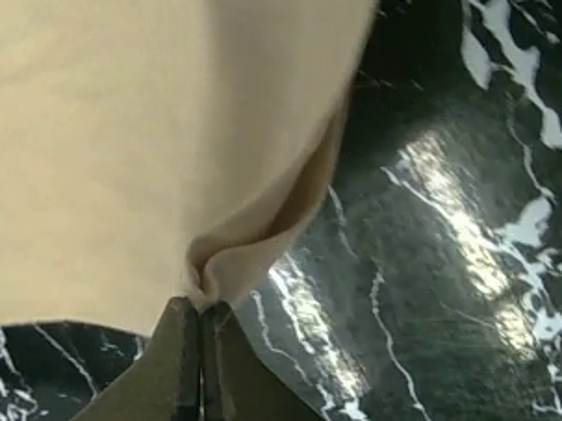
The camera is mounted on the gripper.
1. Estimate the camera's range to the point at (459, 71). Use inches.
8.7 in
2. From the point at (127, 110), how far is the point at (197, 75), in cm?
3.9 cm
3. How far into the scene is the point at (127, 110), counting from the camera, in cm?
28.6 cm
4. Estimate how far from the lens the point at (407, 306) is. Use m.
0.264 m
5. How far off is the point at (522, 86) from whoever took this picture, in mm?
215 mm
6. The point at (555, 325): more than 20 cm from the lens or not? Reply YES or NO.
YES
